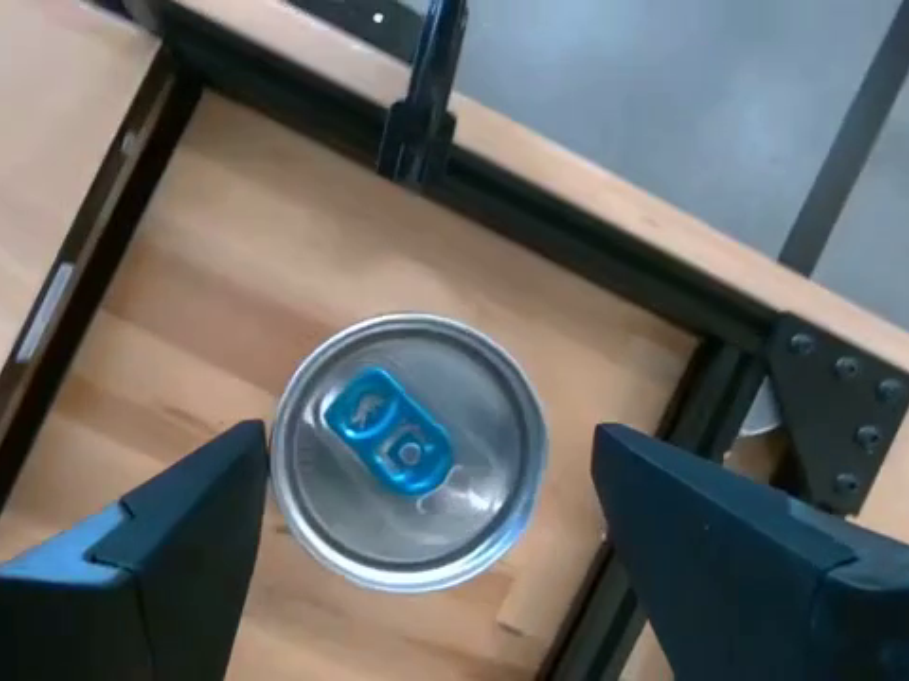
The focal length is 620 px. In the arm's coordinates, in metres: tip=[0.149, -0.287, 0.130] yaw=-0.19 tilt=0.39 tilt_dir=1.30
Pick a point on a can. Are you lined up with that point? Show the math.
Can: at (409, 434)
Spot straight below the gripper: (440, 441)
Gap right in the picture ~ -0.005 m
Gap up in the picture ~ 0.001 m
Picture right, in the arm's axes = (cos(yaw), sin(yaw)) = (cos(-0.19), sin(-0.19)) = (0.982, -0.189)
Picture up, in the arm's axes = (-sin(yaw), cos(yaw)) = (0.189, 0.982)
Move = gap right * picture right + gap up * picture up = -0.005 * (0.982, -0.189) + 0.001 * (0.189, 0.982) = (-0.005, 0.002) m
Target = tip + move = (0.149, -0.287) + (-0.005, 0.002) = (0.144, -0.285) m
Length of the move = sqrt((-0.005)**2 + 0.002**2) = 0.005 m
Lined up (within 0.02 m)? 0.005 < 0.02, so yes
